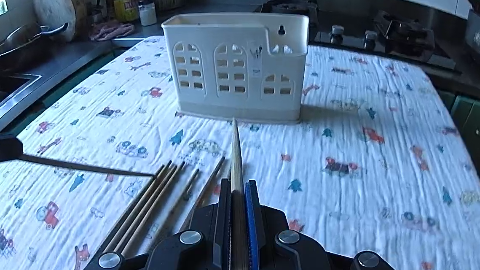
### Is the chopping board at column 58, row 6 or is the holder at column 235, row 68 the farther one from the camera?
chopping board

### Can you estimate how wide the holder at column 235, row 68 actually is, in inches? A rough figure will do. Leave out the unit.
7

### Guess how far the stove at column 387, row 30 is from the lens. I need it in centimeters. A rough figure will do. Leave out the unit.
74

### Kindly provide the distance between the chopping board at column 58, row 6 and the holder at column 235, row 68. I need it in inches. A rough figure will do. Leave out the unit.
35

